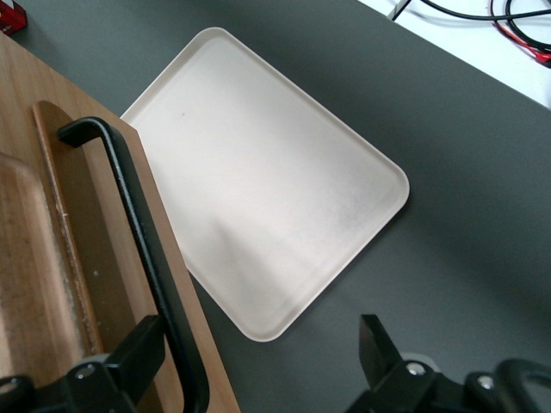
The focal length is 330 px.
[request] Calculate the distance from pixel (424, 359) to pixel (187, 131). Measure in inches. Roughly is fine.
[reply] Measured in 3D, the distance from pixel (424, 359) to pixel (187, 131) is 16 inches.
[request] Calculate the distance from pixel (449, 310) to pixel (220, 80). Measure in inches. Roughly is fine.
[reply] Measured in 3D, the distance from pixel (449, 310) to pixel (220, 80) is 16 inches.
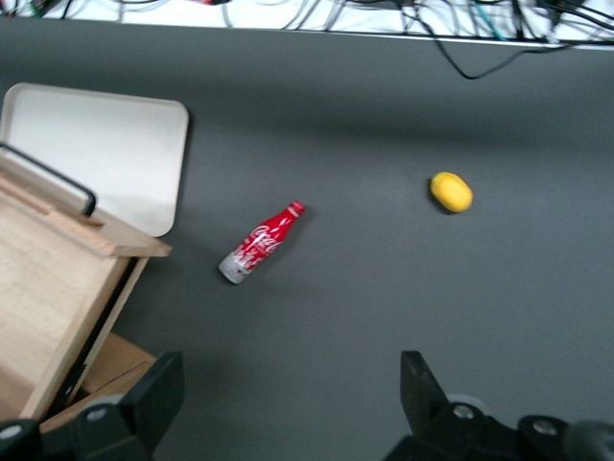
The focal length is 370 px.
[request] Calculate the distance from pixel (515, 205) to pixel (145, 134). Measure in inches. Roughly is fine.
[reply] Measured in 3D, the distance from pixel (515, 205) to pixel (145, 134) is 29 inches.
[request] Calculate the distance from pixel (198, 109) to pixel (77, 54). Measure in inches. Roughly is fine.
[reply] Measured in 3D, the distance from pixel (198, 109) to pixel (77, 54) is 11 inches.
